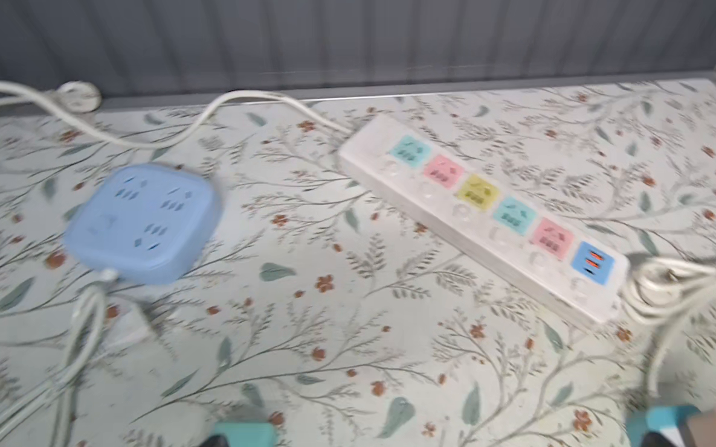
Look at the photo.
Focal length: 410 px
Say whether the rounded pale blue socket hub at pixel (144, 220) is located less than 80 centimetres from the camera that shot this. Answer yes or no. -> yes
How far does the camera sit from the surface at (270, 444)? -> 29.4 centimetres
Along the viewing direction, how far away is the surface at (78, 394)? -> 34.3 centimetres
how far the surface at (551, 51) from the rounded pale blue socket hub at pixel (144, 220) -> 53.0 centimetres
